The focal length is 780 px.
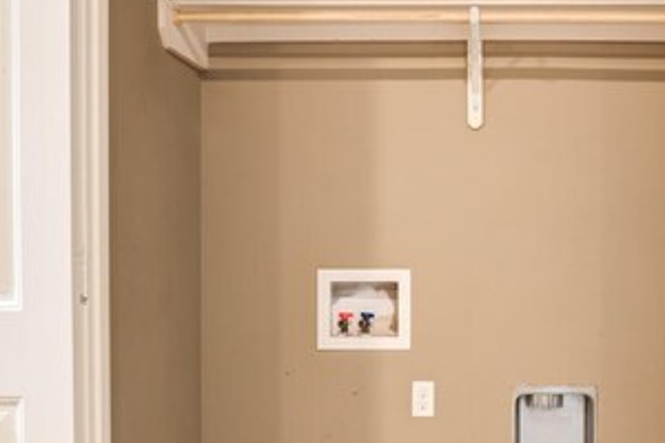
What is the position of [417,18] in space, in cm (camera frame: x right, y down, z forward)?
(25, -58, 225)

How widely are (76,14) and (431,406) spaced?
149cm

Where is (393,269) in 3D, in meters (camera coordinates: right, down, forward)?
(0.20, 0.15, 2.46)

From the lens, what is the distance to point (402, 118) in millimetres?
2462

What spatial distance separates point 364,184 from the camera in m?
2.48

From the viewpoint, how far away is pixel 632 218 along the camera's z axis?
7.67 ft

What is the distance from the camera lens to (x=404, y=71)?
2456 millimetres

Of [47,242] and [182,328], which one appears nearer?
[47,242]

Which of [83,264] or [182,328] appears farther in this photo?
[182,328]

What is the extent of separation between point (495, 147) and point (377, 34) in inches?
19.7

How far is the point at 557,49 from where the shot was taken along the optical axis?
2.37 m

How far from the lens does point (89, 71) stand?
1757 mm

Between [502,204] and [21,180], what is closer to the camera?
[21,180]

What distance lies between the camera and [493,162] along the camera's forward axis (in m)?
2.42

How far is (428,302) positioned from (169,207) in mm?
822

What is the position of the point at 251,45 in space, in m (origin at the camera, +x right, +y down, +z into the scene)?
(-0.24, -0.55, 2.54)

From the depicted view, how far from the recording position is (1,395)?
1698 mm

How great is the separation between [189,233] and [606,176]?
4.27ft

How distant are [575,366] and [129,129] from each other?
147 centimetres

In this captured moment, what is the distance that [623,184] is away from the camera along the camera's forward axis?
2342 millimetres

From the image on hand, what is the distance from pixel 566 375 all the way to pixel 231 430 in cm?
108
